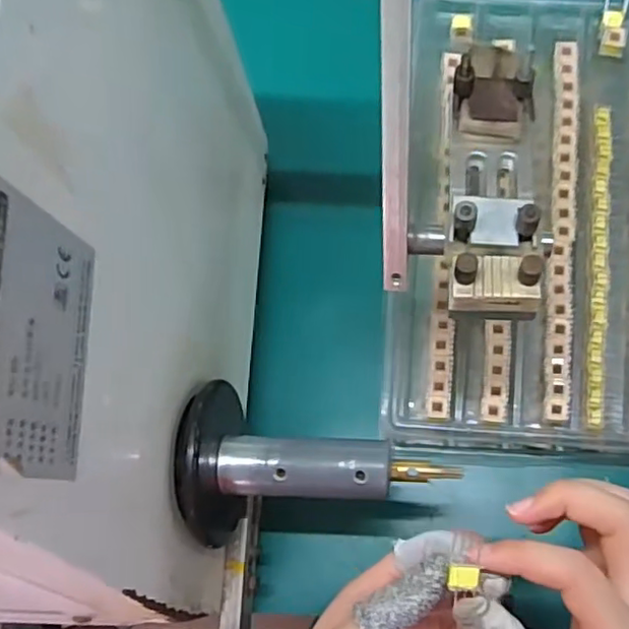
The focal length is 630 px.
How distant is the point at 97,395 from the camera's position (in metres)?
0.242

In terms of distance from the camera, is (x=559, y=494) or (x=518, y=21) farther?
(x=518, y=21)

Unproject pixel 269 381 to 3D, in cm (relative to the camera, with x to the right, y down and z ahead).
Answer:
(-2.9, 5.3, 46.9)

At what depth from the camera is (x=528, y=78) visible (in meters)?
0.314

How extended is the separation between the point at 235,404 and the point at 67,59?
17.9 cm

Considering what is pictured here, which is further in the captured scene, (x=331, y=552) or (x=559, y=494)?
(x=331, y=552)

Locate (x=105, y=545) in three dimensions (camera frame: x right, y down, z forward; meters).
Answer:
(-0.077, 0.088, 0.239)

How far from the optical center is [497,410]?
1.254 feet

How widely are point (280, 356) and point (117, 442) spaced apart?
22.7 cm

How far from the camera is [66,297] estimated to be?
0.227 meters

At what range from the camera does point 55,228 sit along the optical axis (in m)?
0.224

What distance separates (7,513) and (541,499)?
0.181m

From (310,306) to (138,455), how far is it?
23.4cm

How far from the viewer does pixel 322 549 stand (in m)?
0.449

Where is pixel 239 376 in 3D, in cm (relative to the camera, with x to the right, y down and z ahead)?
(-4.5, 4.4, 41.8)

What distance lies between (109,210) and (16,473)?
4.21 inches

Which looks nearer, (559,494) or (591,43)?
(559,494)

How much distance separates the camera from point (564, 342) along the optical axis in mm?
389

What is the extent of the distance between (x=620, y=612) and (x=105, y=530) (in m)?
0.202

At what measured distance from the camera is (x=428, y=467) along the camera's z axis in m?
0.317

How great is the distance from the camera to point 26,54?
217 millimetres
